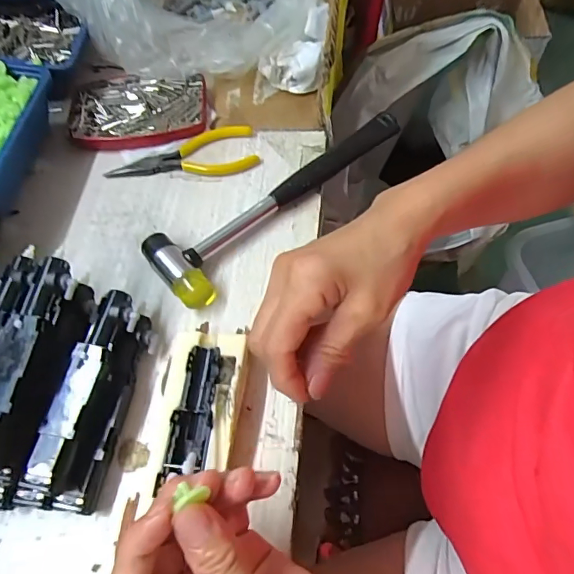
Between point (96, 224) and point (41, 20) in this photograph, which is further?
point (41, 20)

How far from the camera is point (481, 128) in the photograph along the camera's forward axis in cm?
61.6

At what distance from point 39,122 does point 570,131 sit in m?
0.411

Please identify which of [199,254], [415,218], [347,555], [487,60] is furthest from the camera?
[487,60]

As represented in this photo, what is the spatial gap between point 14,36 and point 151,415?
389mm

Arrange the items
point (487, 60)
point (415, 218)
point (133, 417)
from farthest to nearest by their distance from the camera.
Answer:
point (487, 60)
point (133, 417)
point (415, 218)

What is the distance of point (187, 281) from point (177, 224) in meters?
0.071

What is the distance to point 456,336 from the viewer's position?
1.308 ft

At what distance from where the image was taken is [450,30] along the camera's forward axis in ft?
1.757

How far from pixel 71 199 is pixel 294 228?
19.0 centimetres

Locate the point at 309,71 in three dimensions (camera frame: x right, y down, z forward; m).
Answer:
(0.020, -0.189, 0.395)

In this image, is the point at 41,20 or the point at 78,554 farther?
the point at 41,20

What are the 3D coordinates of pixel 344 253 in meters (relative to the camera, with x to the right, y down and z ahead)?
(0.028, -0.017, 0.219)

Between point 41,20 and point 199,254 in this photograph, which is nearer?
point 199,254

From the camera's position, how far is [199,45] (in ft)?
1.303

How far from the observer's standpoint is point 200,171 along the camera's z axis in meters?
0.377

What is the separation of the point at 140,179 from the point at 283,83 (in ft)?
0.515

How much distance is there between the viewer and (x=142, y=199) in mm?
369

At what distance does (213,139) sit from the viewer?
39.5cm

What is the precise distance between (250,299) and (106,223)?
14.0cm

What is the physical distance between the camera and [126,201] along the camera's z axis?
1.210 ft

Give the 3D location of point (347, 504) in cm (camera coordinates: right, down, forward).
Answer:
(5.9, 21.4, 44.2)

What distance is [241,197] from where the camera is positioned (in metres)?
0.366
